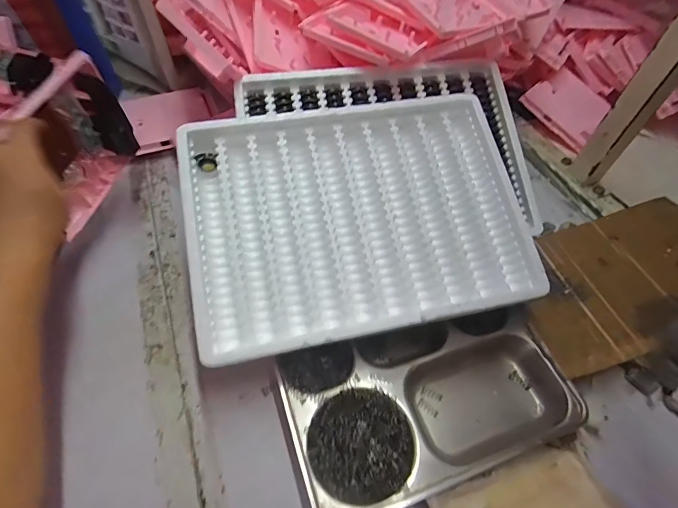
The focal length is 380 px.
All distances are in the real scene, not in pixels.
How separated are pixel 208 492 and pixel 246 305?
0.173 metres

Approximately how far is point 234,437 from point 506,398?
0.291m

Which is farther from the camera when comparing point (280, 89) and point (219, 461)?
point (280, 89)

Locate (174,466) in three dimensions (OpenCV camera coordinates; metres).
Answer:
(-0.155, 0.200, 0.358)

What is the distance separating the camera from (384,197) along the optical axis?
41.2 centimetres

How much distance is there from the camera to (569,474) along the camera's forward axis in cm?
34.1

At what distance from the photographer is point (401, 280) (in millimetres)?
391

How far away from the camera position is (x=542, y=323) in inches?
16.55

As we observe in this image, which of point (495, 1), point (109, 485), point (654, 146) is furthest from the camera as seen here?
point (654, 146)

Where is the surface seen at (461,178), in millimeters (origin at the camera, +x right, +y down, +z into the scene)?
(141, -86, 436)

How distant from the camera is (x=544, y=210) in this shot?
0.595 meters

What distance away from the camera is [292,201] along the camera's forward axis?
15.85 inches

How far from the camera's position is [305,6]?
52.7 cm

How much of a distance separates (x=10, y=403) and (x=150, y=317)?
0.204 metres

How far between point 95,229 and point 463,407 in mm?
513

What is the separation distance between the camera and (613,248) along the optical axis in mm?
477

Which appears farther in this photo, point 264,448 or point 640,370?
point 640,370

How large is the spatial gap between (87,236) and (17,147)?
8.25 inches

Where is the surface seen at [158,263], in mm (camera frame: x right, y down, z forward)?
(-232, 12, 490)

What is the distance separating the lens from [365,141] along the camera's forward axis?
43.6 cm

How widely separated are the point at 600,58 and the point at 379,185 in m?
0.567

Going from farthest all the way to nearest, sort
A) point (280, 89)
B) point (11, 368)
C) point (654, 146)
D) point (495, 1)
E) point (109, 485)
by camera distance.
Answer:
1. point (654, 146)
2. point (495, 1)
3. point (280, 89)
4. point (109, 485)
5. point (11, 368)

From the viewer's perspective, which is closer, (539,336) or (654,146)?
(539,336)
